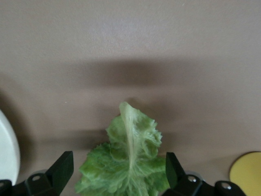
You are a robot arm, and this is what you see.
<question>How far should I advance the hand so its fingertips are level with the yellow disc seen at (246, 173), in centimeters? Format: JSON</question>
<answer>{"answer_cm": 1.6}</answer>
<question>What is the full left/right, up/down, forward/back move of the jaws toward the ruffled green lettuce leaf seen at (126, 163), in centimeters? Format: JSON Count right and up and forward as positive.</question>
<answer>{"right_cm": 0.6, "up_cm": -2.2, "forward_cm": 2.3}</answer>
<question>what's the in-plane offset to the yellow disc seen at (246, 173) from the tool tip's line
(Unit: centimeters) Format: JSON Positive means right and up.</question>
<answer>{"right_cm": 14.7, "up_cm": -3.1}</answer>
